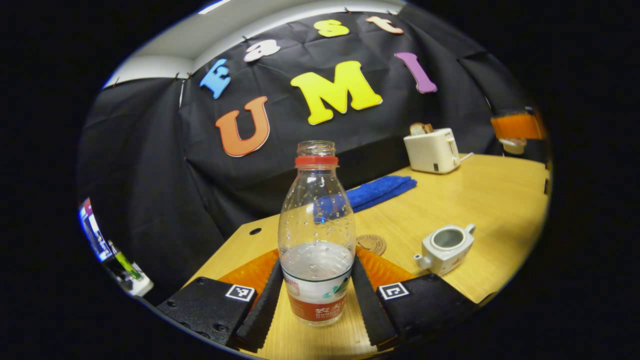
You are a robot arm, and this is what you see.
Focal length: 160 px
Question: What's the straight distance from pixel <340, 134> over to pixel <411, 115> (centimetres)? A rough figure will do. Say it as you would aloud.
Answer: Thirty-four centimetres.

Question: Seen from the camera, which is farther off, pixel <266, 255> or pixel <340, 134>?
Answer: Pixel <340, 134>.

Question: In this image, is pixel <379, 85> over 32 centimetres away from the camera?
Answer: Yes.

